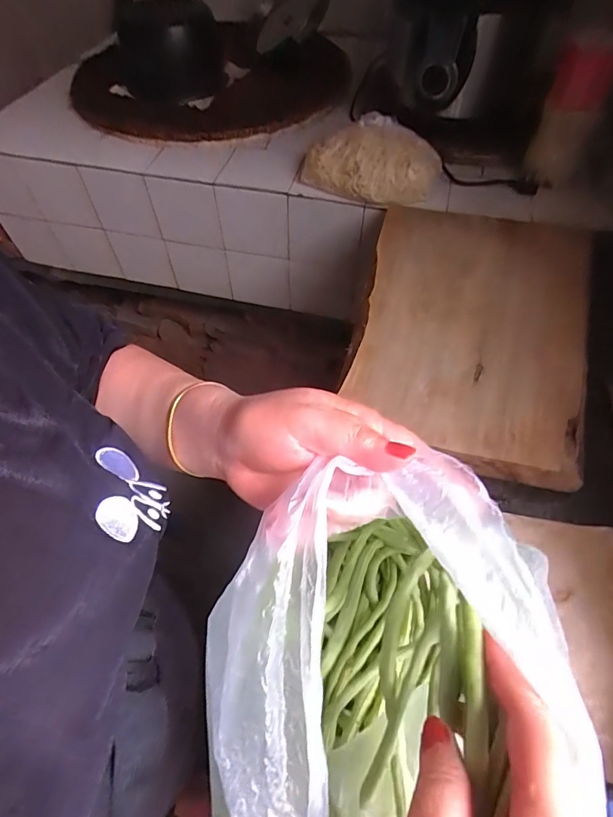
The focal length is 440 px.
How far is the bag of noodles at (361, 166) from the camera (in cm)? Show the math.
Endpoints: (301, 164), (441, 164)
Real span ≈ 23.0 cm
Span in pixels = 441 - 301 = 140 px
Distance from the camera = focal length × real span / span in pixels = 440 × 23.0 / 140 = 72.3 cm
